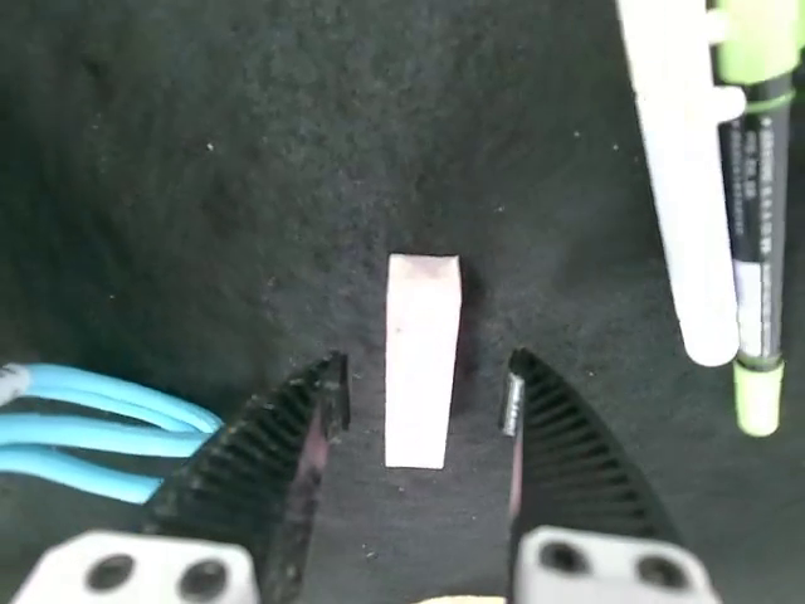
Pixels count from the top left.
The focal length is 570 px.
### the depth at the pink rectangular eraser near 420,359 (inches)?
approximately 5.3in

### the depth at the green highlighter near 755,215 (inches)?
approximately 4.4in

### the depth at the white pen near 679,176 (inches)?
approximately 4.2in

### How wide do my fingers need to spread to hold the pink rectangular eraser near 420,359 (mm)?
approximately 16mm

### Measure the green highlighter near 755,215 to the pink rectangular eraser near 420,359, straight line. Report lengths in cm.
approximately 7.5cm

